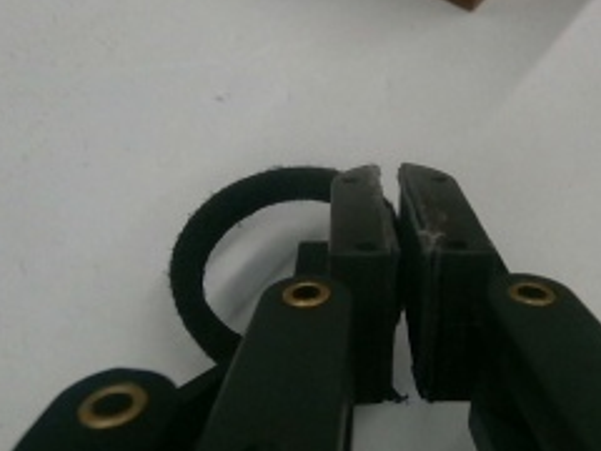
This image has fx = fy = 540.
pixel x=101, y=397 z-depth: 6.5 cm
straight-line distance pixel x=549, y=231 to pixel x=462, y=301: 5.2 cm
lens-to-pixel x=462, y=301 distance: 8.1 cm
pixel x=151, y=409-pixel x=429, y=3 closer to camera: pixel x=151, y=409
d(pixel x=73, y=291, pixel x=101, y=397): 6.5 cm
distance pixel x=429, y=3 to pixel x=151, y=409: 14.0 cm
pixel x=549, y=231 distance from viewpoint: 12.0 cm
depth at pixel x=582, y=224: 12.0 cm
